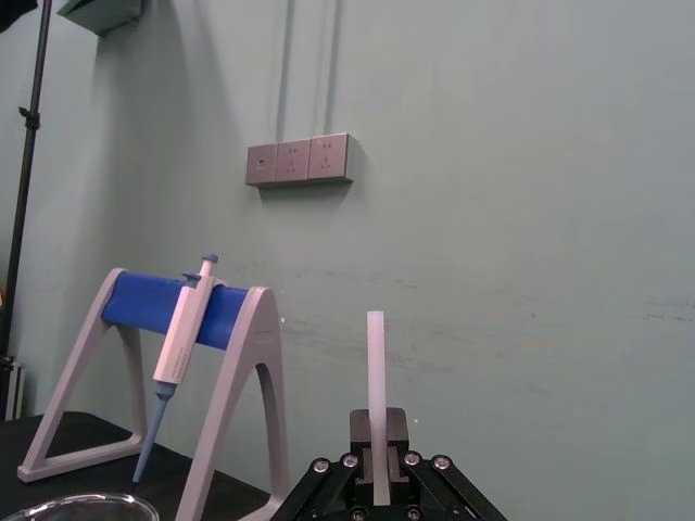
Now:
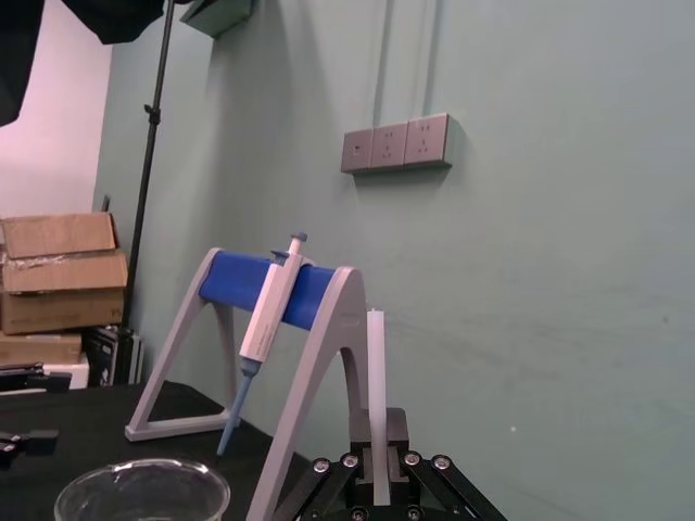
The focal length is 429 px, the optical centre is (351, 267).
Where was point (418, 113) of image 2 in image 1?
[320, 131]
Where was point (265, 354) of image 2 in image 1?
[180, 376]
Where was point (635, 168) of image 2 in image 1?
[506, 189]
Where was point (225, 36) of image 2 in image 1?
[112, 35]
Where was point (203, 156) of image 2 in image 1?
[91, 163]
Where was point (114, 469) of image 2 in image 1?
[29, 513]
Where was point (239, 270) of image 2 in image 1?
[147, 292]
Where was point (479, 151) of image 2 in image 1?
[377, 169]
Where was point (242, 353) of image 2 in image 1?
[156, 377]
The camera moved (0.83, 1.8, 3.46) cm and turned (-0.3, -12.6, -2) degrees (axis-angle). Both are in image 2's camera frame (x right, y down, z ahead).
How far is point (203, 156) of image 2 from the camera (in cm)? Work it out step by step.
Match in image 1: (91, 163)
Lens distortion: small
With the camera's turn undone = (91, 163) rotated by (0.3, 12.6, 2) degrees = (210, 164)
Shift in y = 164 − 156 = 8 px, too small to triangulate
Depth by eye ≈ 150.7 cm
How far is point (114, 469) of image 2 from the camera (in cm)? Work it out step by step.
Match in image 1: (29, 513)
Lens distortion: small
With the camera's turn undone = (29, 513) rotated by (0.3, 12.6, 2) degrees = (151, 471)
Shift in x = 151 − 114 = 37 px
Pixels from centre = 151 − 351 = -200 px
Depth = (focal length × move right − pixels from centre × move ahead) / shift = (429 × 0.83 − (-200) × 3.46) / 37 = (356.07 − (-692)) / 37 = 1048.07 / 37 = 28.3 cm
